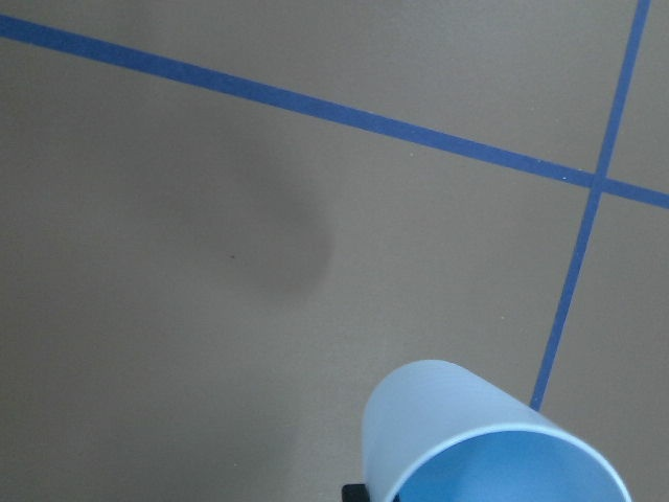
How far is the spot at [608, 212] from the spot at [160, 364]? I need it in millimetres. About 312 millimetres.
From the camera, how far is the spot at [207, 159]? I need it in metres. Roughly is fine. About 0.26 metres.
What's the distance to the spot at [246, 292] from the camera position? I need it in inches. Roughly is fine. About 11 inches.
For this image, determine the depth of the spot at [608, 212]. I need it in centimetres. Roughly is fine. About 34 centimetres.
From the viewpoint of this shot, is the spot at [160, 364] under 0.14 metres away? No.
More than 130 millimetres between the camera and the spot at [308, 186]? Yes.
